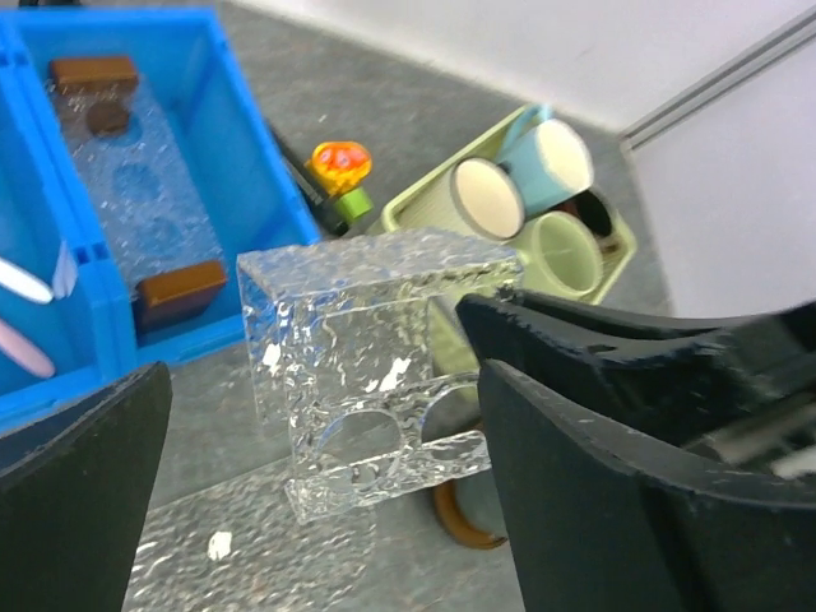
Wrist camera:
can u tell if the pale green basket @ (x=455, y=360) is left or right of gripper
right
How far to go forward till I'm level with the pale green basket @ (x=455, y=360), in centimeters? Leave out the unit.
5.3
